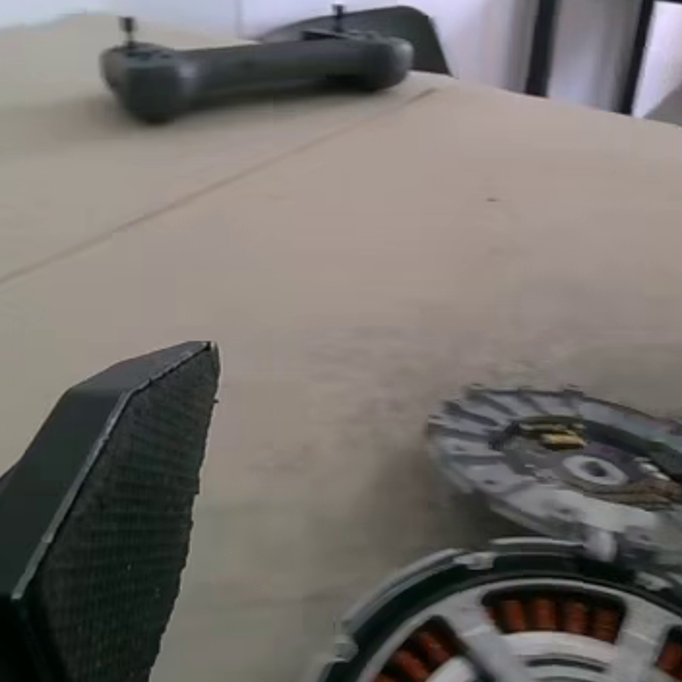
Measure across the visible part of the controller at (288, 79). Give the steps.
Physical span ≈ 19.9 cm
Endpoints: (100, 68), (392, 86)
Span in the image = √((392 − 100)² + (86 − 68)²) = 293 px
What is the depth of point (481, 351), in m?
0.265
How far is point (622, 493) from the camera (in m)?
0.187
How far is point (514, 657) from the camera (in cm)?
13.7
